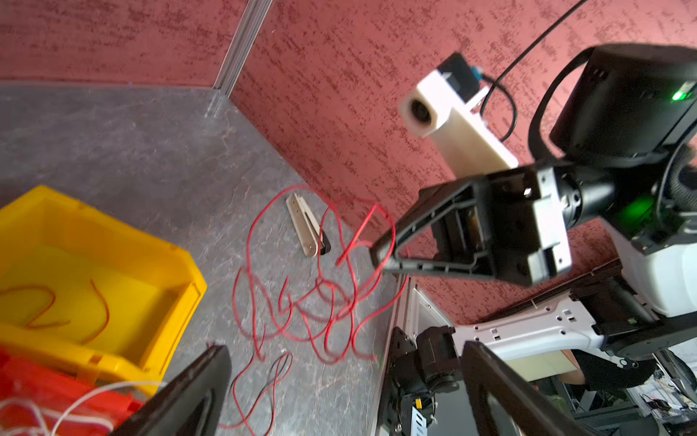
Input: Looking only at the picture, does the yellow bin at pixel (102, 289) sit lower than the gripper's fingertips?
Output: No
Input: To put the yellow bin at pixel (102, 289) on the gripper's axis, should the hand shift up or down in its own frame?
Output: Down
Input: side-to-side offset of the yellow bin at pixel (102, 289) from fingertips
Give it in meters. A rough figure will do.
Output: Left: 0.28 m
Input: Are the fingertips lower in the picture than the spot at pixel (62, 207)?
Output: Yes
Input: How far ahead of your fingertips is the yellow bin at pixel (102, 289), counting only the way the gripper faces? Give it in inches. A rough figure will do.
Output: 6 in
